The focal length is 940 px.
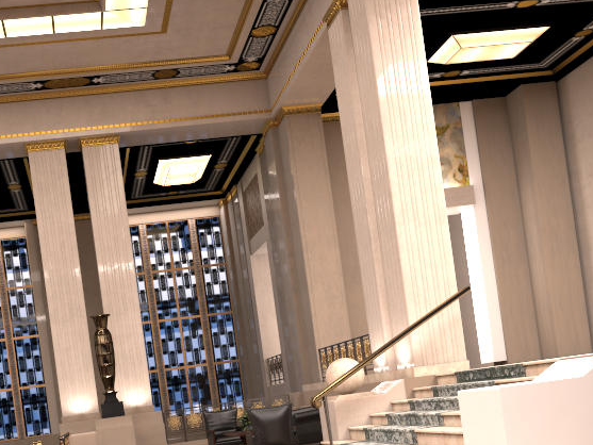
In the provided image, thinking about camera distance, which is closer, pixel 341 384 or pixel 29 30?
pixel 341 384

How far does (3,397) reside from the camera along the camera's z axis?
2388cm

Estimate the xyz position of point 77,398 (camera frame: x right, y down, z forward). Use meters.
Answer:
(-4.14, 3.28, 17.24)

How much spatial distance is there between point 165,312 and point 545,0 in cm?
1320

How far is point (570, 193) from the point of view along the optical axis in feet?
63.7

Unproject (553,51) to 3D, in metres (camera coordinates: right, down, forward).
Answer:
(4.60, -3.00, 18.48)

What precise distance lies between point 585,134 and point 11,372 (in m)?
14.9

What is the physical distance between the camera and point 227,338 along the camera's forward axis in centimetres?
2549

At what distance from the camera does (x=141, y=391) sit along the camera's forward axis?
1753cm

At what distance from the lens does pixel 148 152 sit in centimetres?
2059

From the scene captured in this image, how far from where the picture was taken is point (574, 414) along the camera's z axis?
23.6ft

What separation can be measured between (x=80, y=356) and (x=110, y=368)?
60.1 inches

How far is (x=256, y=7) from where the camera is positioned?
52.8ft

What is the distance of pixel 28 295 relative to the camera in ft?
80.6

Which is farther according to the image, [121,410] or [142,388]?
[142,388]

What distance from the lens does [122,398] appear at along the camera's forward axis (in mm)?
17418

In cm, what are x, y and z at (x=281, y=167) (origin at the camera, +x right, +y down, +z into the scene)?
(-31, -105, 1902)

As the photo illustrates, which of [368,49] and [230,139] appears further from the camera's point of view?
[230,139]

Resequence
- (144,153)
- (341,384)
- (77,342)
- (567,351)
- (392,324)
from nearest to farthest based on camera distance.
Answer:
(341,384), (392,324), (77,342), (567,351), (144,153)

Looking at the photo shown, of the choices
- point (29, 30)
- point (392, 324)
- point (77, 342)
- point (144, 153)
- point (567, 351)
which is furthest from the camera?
point (144, 153)

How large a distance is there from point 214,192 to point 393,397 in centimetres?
1412

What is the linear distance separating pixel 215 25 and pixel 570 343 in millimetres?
9043

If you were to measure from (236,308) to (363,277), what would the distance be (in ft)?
37.8
